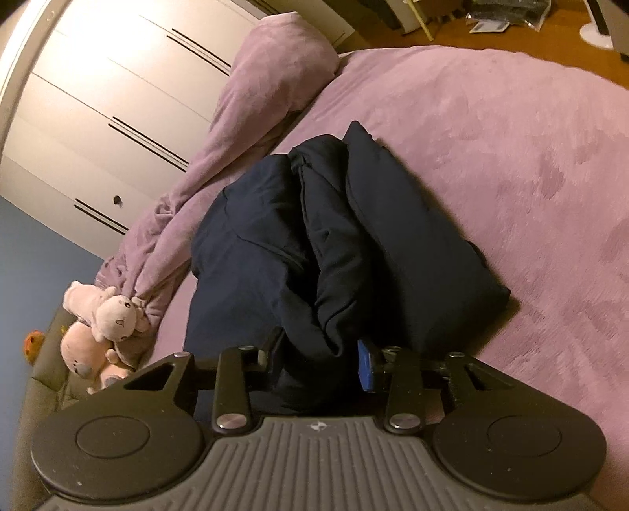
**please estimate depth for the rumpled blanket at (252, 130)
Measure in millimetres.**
Around 669 mm

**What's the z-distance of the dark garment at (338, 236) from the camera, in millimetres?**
Around 167 mm

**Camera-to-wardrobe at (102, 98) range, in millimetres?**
Around 1506 mm

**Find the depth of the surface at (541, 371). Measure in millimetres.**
Around 116 mm

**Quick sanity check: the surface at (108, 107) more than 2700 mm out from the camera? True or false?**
False

